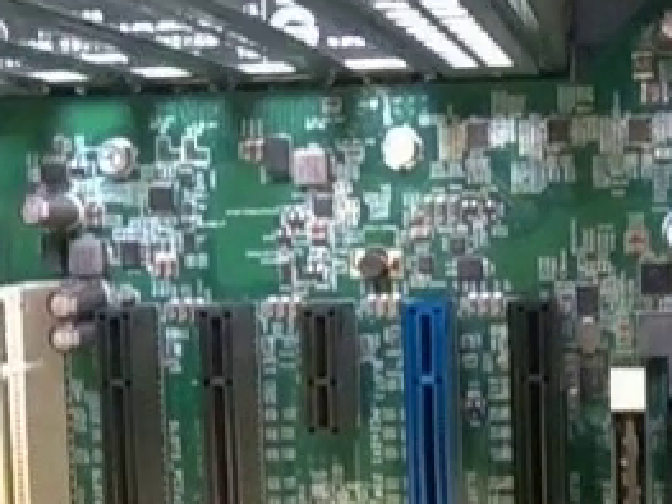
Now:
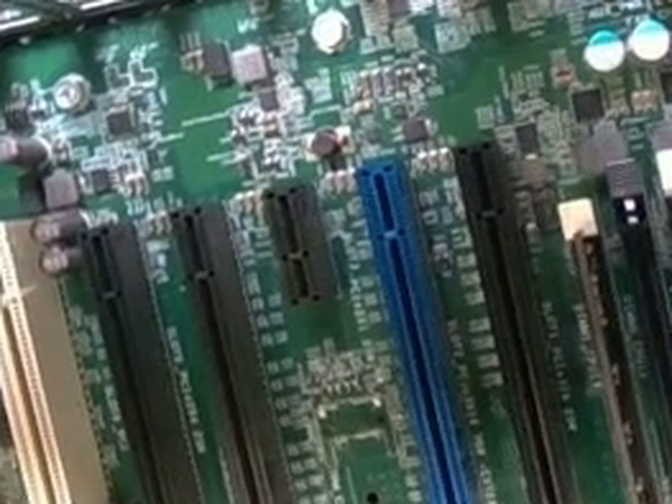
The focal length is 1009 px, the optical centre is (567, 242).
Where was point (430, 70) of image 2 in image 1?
[498, 208]
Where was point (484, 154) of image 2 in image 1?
[541, 316]
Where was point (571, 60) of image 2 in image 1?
[648, 227]
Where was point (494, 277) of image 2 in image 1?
[527, 443]
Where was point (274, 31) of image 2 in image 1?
[342, 136]
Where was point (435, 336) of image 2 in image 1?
[452, 487]
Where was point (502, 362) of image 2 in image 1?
out of view
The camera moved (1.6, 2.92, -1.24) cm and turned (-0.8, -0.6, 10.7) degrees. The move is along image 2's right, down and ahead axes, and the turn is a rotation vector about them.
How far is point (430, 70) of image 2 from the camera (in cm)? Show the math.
In image 1: (498, 208)
Lens distortion: small
Without the rotation = (498, 208) rotated by (0.8, 0.6, -10.7) degrees = (502, 206)
Shift in y = 206 - 70 = 136 px
Pixels from centre = 206 - 242 = -36 px
Depth = (focal length · move down - pixels from centre · move ahead) / shift = (1009 · 2.92 - (-36) · (-1.24)) / 136 = (2946.28 - 44.64) / 136 = 2901.64 / 136 = 21.3 cm
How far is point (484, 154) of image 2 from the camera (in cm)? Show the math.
In image 1: (541, 316)
Lens distortion: small
Without the rotation = (541, 316) rotated by (0.8, 0.6, -10.7) degrees = (564, 304)
Shift in y = 304 - 154 = 150 px
Pixels from centre = 304 - 242 = 62 px
Depth = (focal length · move down - pixels from centre · move ahead) / shift = (1009 · 2.92 - 62 · (-1.24)) / 150 = (2946.28 - (-76.88)) / 150 = 3023.16 / 150 = 20.2 cm
